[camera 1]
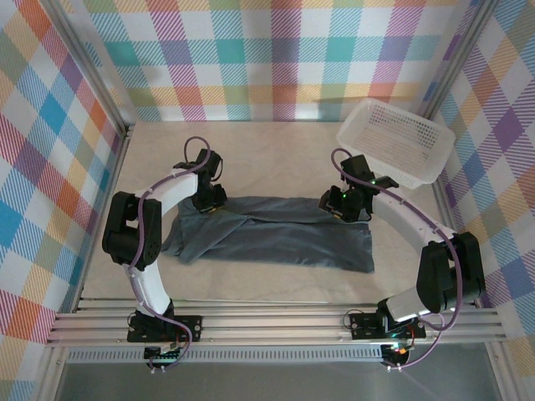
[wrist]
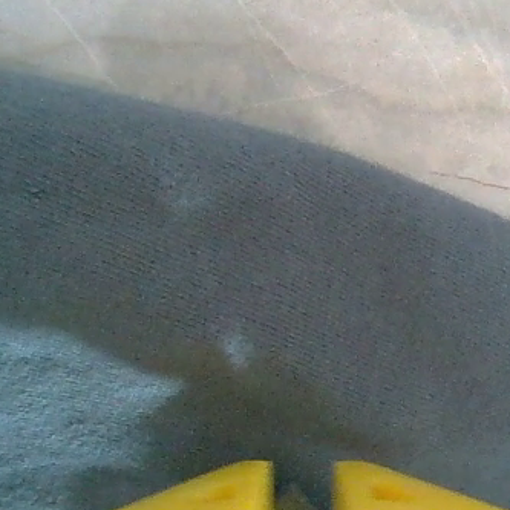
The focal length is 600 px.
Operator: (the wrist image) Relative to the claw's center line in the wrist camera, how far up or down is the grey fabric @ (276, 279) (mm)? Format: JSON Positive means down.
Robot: {"down_mm": -32}
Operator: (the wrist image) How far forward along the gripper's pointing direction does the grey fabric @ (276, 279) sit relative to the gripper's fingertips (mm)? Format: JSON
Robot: {"value_mm": 9}
